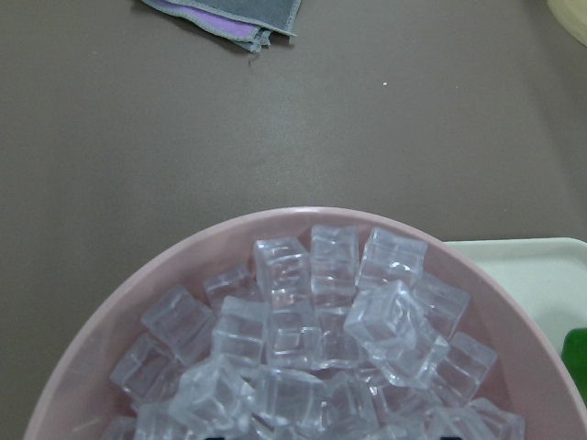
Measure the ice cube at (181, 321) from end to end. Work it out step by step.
True size ~ 2.8 cm
Edge pixels: (160, 300), (208, 347)
Apparent size = sqrt((208 - 160)**2 + (347 - 300)**2) = 67 px
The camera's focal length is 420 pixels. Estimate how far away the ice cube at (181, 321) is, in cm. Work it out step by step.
Distance = focal length * true size / apparent size = 420 * 2.8 / 67 = 17.6 cm
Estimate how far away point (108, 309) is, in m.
0.15
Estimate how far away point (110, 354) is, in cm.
16.7
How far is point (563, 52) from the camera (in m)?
0.39
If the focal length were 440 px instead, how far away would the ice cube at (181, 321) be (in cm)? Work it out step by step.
Distance = focal length * true size / apparent size = 440 * 2.8 / 67 = 18.4 cm
